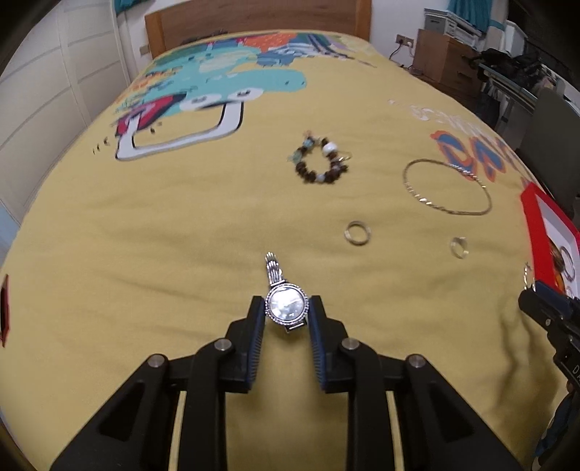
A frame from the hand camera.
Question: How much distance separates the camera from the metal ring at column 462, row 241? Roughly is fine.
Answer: 16 cm

